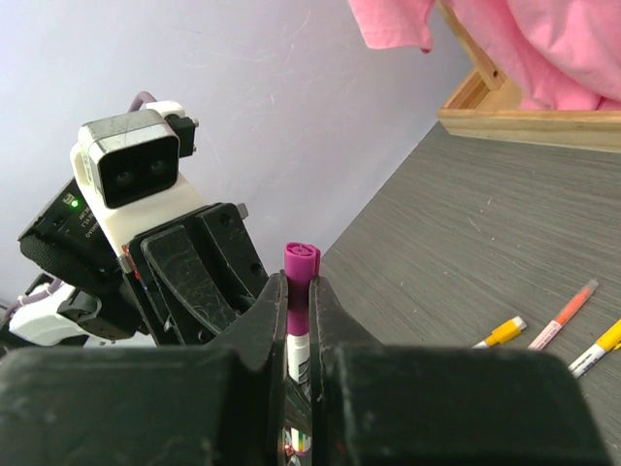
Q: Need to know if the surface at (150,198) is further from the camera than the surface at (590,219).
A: No
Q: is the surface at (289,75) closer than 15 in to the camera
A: No
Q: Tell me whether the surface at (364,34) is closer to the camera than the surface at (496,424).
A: No
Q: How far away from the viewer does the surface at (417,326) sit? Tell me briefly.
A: The scene depth at the surface at (417,326) is 19.3 in.
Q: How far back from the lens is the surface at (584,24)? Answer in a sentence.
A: From the viewpoint of this photo, the surface at (584,24) is 15.7 in away.
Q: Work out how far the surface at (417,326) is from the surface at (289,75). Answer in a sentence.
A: Measured in 3D, the distance from the surface at (417,326) to the surface at (289,75) is 18.8 in.
